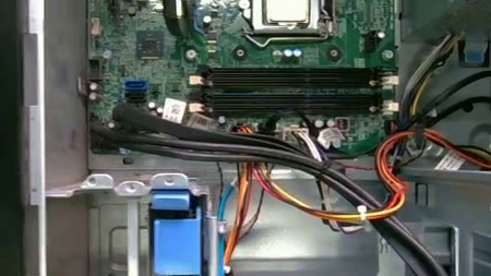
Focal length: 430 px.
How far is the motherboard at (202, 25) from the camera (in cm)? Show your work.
True span ~ 24.5 cm
Edge pixels: (88, 25), (394, 25)
Apparent span = 394 - 88 = 306 px
Distance from the camera = focal length * true span / apparent span = 430 * 24.5 / 306 = 34.4 cm
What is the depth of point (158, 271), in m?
0.20
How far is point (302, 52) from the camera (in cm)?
34.5
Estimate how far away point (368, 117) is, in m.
0.35
